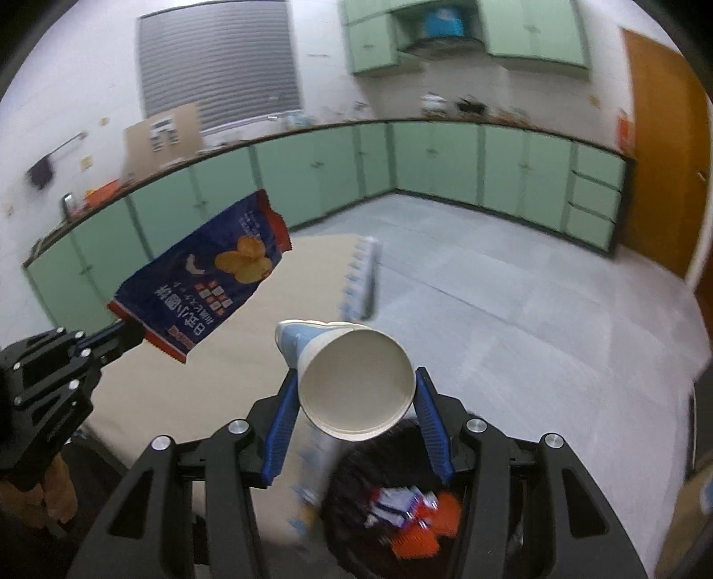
Where in the image do you see the chip bag, and how far from the camera (in millimetres)?
Answer: 200,276, 155 mm
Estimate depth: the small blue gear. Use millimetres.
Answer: I can't find the small blue gear in this picture.
Report the depth value at the paper cup. Use millimetres.
Answer: 110 mm
What's the 3D distance the surface at 519,208 to the surface at 585,242? Use millimetres.
Answer: 595 mm
